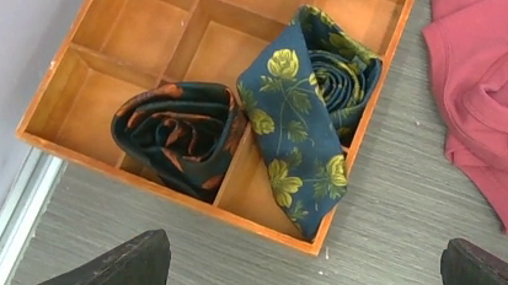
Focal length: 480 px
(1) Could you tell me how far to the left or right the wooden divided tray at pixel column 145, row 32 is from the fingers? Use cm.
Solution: left by 15.3
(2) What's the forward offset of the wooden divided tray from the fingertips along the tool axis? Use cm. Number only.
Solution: 31.3
